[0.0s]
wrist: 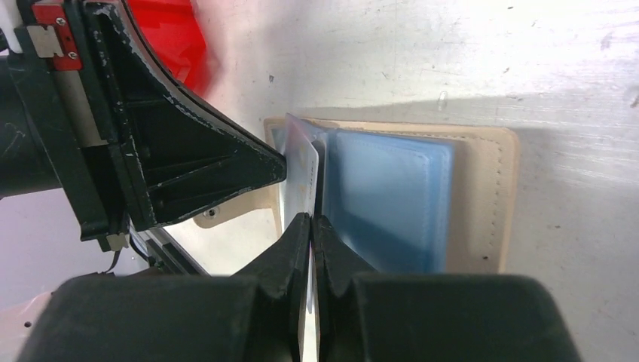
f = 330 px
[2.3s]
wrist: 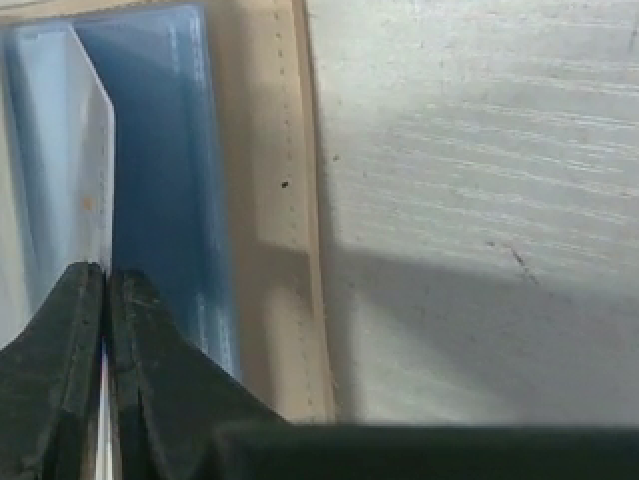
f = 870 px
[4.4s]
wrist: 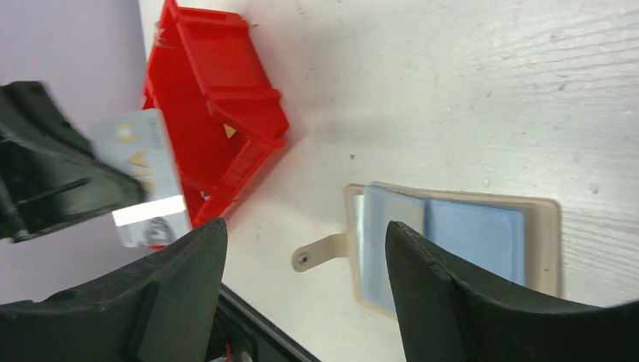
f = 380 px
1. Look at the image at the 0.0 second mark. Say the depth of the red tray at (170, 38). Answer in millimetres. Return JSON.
{"value_mm": 234}
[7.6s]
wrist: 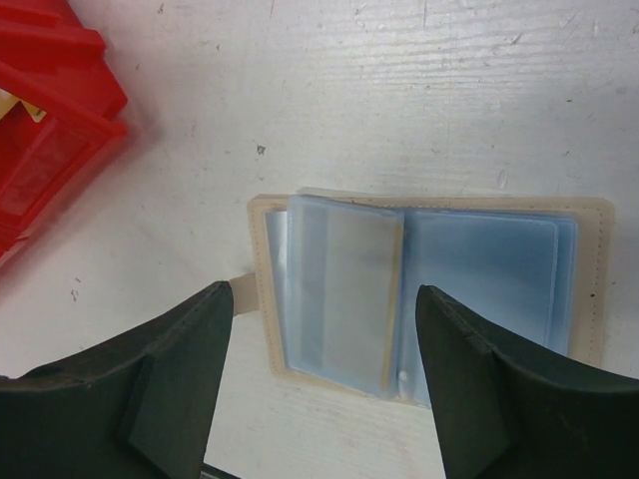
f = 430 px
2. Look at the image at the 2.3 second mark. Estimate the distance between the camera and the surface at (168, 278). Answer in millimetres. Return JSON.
{"value_mm": 162}
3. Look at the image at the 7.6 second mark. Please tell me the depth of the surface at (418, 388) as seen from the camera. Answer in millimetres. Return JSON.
{"value_mm": 204}
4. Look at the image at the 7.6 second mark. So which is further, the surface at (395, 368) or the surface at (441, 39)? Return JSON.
{"value": "surface at (395, 368)"}
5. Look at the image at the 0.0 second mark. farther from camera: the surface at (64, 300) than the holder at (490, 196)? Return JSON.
{"value": false}
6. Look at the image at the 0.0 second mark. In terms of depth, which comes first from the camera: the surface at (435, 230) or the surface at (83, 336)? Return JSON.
{"value": "surface at (83, 336)"}
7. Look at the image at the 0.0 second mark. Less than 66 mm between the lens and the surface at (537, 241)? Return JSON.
{"value": false}
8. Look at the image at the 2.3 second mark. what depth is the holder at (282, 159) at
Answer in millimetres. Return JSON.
{"value_mm": 153}
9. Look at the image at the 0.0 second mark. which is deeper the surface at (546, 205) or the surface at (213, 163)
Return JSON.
{"value": "surface at (213, 163)"}
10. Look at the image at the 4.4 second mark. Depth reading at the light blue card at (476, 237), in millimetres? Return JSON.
{"value_mm": 225}
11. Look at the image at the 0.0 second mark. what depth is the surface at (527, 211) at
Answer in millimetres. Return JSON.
{"value_mm": 111}
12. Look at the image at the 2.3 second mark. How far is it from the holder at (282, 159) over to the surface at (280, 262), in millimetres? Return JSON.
{"value_mm": 21}
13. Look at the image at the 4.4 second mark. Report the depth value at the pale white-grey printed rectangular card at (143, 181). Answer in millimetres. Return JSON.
{"value_mm": 234}
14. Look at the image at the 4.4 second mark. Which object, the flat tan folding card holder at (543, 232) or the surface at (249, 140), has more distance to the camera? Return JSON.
{"value": "surface at (249, 140)"}
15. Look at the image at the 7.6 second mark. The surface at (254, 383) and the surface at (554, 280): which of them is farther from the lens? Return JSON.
{"value": "surface at (254, 383)"}
